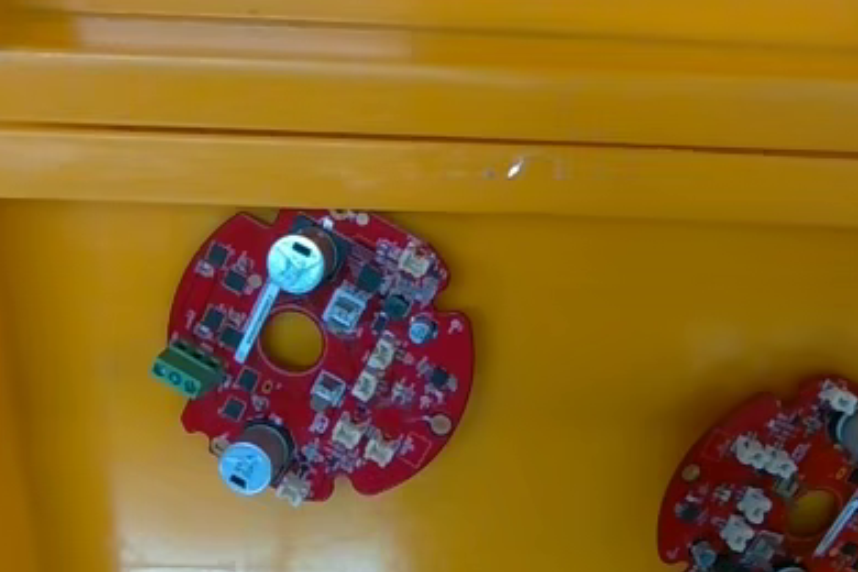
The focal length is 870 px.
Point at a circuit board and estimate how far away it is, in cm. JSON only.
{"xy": [386, 381], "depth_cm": 25.4}
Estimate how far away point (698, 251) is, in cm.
25.9
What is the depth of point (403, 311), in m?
0.249
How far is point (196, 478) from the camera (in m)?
0.277
